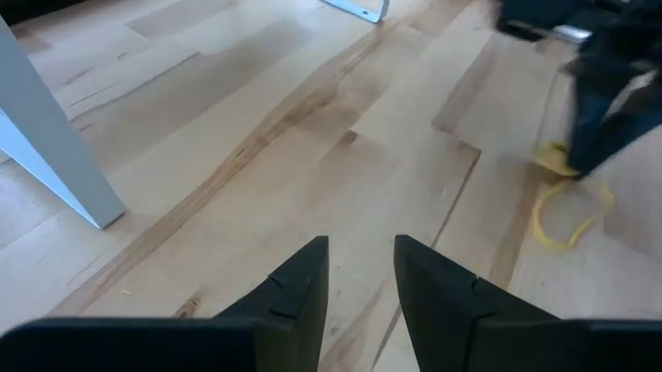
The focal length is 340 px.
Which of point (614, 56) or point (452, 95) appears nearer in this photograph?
point (614, 56)

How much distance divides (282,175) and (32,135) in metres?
0.12

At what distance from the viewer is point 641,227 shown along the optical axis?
213 millimetres

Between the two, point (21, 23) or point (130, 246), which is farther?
point (21, 23)

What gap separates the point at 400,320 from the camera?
0.16m

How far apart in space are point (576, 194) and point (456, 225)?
97 mm

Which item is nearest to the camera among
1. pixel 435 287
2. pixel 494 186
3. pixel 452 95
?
pixel 435 287

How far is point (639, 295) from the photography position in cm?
18.4

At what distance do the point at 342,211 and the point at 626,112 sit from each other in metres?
0.18

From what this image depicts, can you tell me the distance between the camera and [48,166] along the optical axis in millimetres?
127

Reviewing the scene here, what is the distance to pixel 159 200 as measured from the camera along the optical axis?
183 millimetres

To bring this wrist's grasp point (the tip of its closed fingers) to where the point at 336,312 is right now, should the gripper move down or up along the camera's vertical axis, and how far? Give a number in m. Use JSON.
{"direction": "down", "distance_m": 0.039}

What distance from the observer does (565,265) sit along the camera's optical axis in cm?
19.0

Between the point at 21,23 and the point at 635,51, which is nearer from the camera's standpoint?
the point at 635,51

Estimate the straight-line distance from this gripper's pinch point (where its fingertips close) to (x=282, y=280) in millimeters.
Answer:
42

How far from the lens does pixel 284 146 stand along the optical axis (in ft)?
0.72

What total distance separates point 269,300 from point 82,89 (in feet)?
0.81

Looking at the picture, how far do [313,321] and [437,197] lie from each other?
6.05 inches

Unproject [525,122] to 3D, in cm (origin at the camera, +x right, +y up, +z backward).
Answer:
(15.3, 5.4, -26.6)

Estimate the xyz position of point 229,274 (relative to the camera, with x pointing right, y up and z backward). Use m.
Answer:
(-0.051, -0.042, -0.164)

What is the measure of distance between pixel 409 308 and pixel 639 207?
22.9 centimetres

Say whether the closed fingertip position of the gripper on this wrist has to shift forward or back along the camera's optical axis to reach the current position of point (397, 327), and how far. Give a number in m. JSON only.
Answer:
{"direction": "forward", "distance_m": 0.048}

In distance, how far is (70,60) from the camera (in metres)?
0.24

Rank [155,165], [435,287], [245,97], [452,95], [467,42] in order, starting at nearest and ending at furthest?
[435,287] → [155,165] → [245,97] → [452,95] → [467,42]

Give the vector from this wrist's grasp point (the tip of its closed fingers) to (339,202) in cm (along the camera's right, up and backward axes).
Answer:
(-0.7, 1.2, -8.8)

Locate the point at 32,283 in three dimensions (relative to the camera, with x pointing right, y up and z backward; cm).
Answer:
(-13.6, -4.3, -15.0)

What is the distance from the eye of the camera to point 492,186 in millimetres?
219
